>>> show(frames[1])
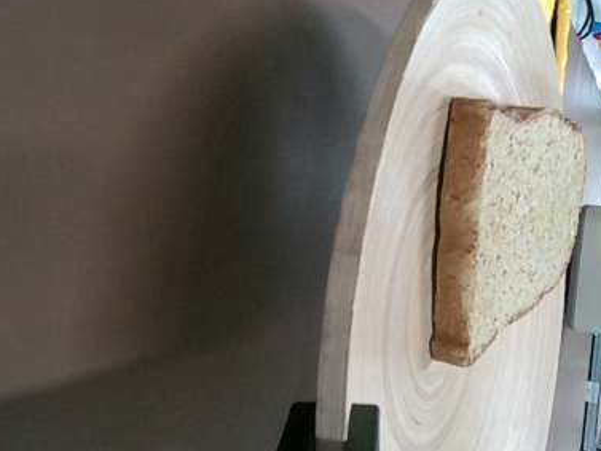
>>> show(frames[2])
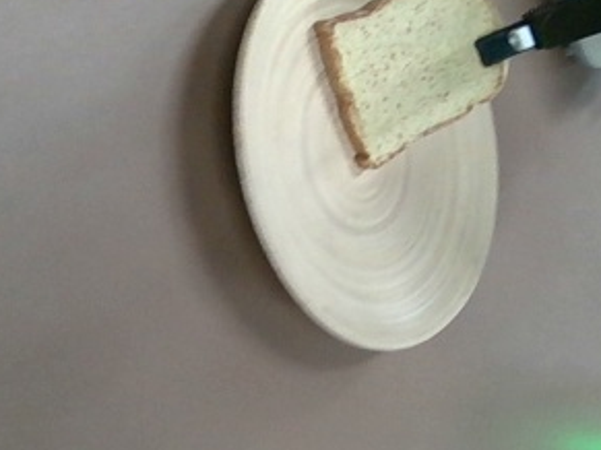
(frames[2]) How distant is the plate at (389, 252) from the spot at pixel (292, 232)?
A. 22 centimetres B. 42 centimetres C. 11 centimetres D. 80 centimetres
C
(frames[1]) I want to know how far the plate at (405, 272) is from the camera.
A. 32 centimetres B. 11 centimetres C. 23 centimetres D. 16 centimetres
C
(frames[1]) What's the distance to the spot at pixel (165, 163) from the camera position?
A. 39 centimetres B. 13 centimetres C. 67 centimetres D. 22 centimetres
D
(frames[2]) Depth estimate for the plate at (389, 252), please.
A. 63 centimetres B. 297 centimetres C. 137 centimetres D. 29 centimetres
A
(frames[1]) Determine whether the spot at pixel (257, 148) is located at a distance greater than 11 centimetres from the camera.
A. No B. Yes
B
